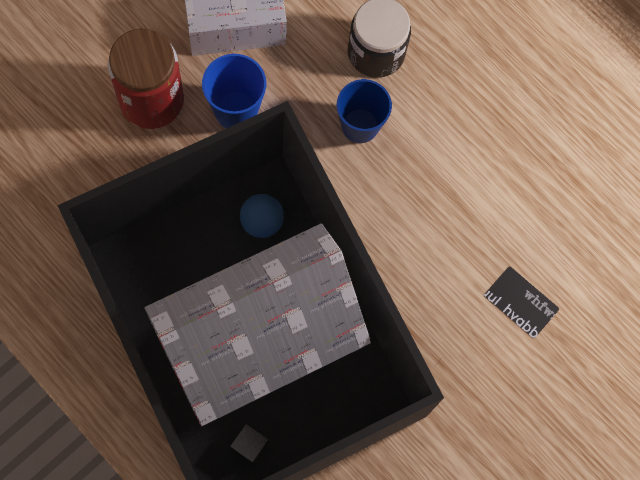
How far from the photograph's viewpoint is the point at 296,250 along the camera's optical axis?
1394mm

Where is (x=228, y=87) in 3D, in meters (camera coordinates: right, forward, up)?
(-0.122, 1.677, 0.203)

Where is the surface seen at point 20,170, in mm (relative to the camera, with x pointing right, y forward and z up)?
(-394, 1655, 91)

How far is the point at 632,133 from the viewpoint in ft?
5.586

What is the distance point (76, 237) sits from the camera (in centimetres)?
145.9

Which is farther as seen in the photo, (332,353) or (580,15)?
(580,15)

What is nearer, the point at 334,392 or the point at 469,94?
the point at 334,392

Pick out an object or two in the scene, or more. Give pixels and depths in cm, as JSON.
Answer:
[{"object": "jar", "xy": [146, 78], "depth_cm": 154.6}, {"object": "cup", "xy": [363, 109], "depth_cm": 169.1}]

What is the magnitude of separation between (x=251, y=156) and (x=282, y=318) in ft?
0.957

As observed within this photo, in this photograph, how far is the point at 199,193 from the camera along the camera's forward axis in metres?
1.647

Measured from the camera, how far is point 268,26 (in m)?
1.651

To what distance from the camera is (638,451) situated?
62.56 inches

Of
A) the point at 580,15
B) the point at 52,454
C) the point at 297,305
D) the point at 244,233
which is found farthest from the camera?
the point at 52,454

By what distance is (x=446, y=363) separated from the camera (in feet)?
5.279

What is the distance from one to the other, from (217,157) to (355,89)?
217mm

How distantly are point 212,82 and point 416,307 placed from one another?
394 millimetres

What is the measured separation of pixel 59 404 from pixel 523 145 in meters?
0.696

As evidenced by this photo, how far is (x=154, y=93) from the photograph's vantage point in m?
1.562
